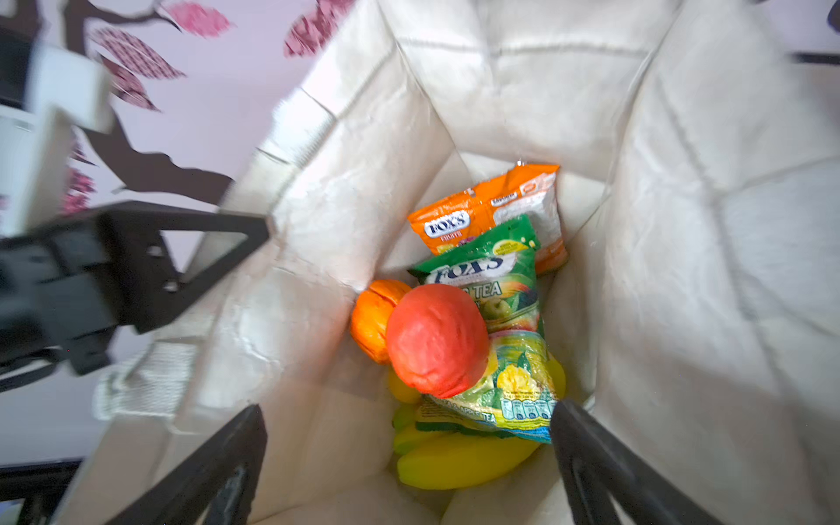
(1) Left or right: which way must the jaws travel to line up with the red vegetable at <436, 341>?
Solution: Right
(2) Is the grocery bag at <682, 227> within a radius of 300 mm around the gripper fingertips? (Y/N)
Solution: Y
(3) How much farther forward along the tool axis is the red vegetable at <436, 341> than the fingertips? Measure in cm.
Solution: 8.4 cm
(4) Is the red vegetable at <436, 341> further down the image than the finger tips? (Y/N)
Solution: N
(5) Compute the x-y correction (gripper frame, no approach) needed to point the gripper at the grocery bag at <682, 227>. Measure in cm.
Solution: 10.7 cm to the right, 4.4 cm up
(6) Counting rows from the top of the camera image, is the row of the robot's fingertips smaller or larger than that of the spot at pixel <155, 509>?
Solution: Smaller
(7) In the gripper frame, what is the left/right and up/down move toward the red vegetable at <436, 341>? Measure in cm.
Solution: 2.1 cm to the right, 4.9 cm down
